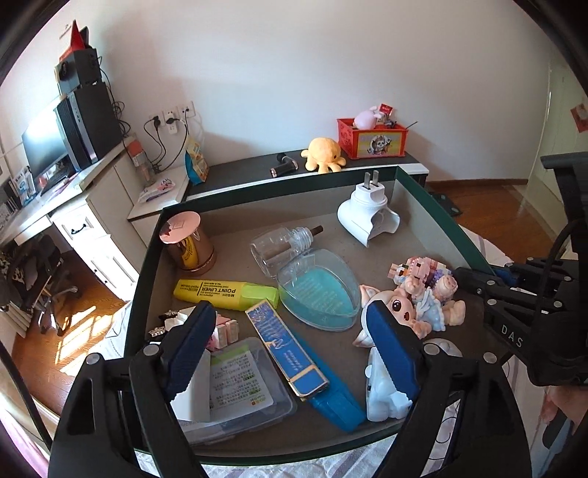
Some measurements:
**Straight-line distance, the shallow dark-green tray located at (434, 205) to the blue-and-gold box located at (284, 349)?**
187 millimetres

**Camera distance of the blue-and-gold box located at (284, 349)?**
136 millimetres

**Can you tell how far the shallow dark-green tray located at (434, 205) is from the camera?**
188 millimetres

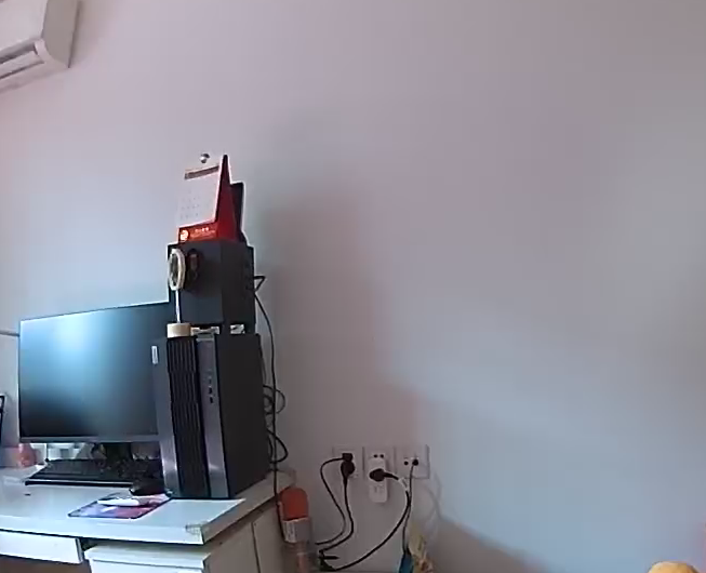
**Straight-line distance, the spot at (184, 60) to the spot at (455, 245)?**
1042 millimetres

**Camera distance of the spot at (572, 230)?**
1617 millimetres

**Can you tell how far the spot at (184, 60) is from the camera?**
1959 millimetres

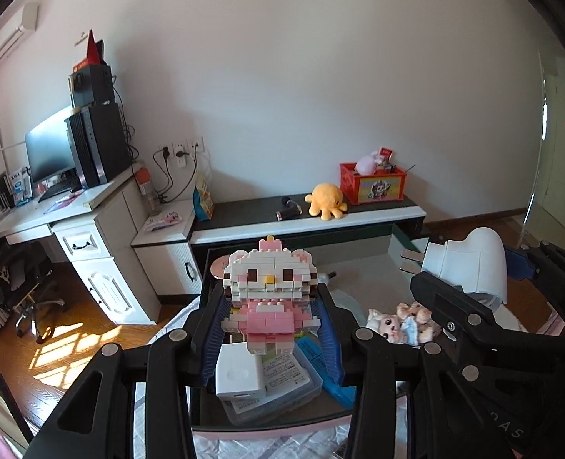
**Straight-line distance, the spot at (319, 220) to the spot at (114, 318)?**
1206 millimetres

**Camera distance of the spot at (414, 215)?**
1064 millimetres

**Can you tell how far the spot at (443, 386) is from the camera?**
51 millimetres

